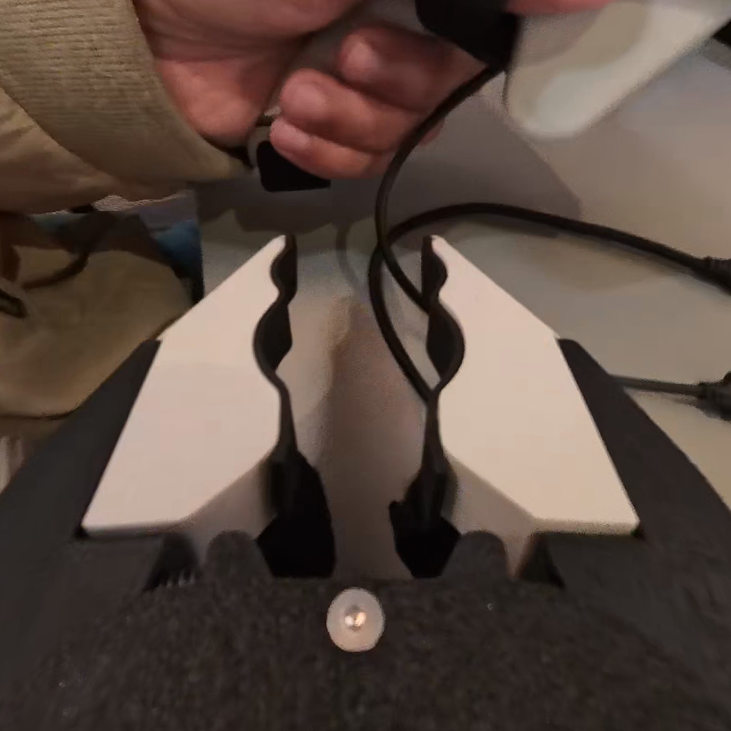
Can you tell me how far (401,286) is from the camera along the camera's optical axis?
17.2 centimetres

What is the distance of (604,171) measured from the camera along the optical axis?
0.19 meters

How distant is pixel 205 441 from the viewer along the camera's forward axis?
76 millimetres

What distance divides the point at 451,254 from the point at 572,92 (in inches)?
1.84

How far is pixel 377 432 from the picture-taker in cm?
16.7

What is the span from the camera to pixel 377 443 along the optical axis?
6.53 inches

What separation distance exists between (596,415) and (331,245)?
134 millimetres

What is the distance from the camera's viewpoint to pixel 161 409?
0.08 m

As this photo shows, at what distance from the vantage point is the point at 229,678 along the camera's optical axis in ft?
0.17

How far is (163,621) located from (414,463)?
0.378 ft

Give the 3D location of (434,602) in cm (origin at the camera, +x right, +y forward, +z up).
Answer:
(0.7, 5.6, -2.4)

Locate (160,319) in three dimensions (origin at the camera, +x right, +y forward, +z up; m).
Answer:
(-0.084, 0.195, 0.020)

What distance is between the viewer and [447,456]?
7.4 centimetres

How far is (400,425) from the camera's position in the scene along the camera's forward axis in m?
0.17

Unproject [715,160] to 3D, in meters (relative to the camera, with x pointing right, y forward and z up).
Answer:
(0.147, 0.189, 0.087)
